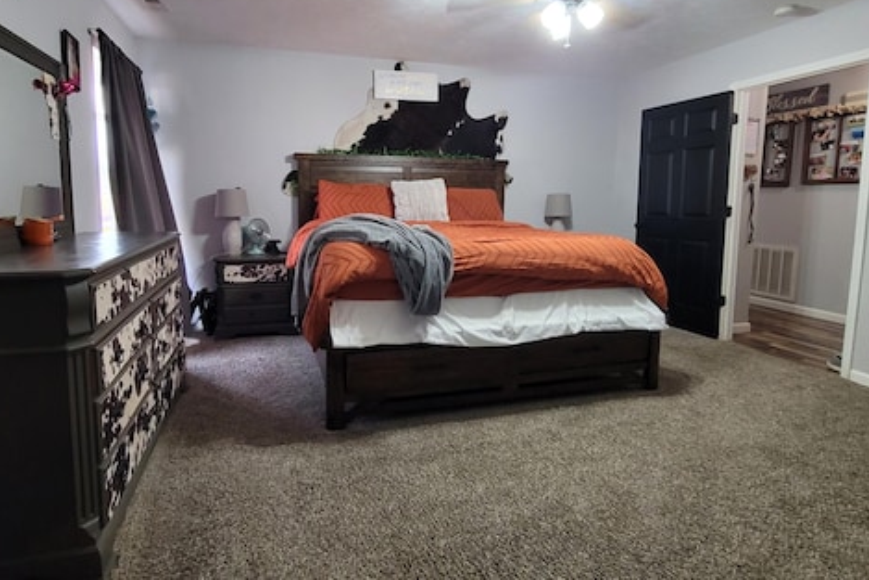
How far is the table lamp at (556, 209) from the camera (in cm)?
472.3
